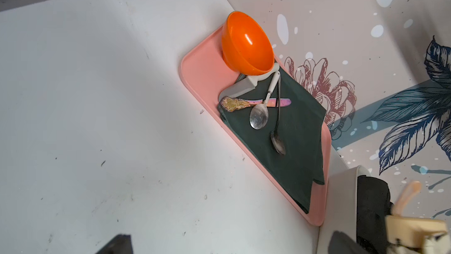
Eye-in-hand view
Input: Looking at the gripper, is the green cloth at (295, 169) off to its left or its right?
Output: Right.
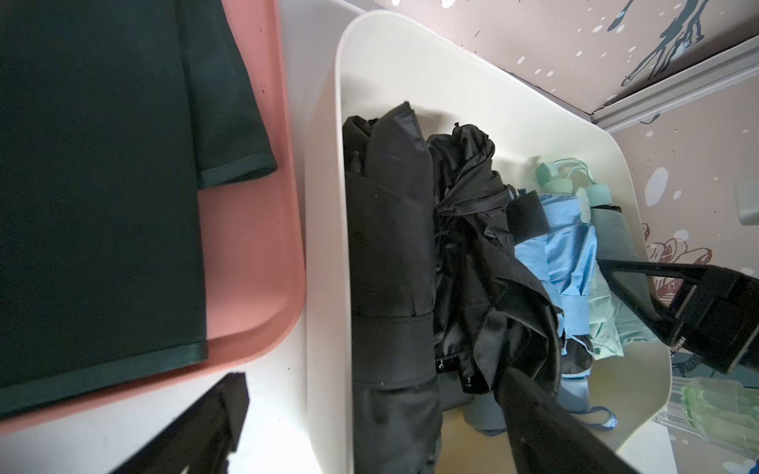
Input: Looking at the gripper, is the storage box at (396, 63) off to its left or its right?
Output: Right.
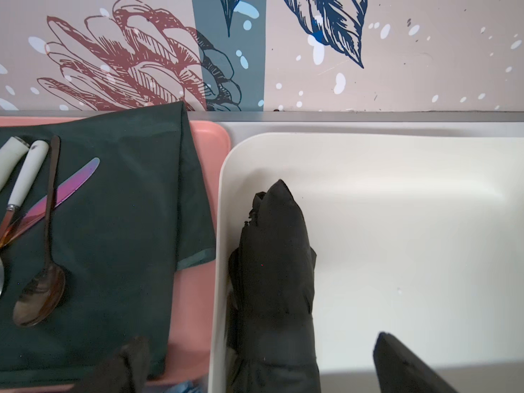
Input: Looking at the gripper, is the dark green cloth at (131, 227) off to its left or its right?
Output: Left.
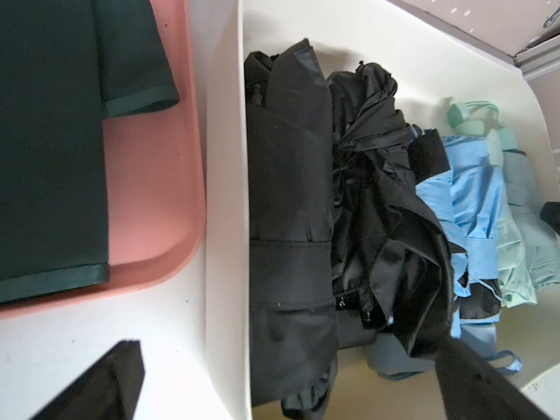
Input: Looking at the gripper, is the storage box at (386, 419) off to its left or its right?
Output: Right.
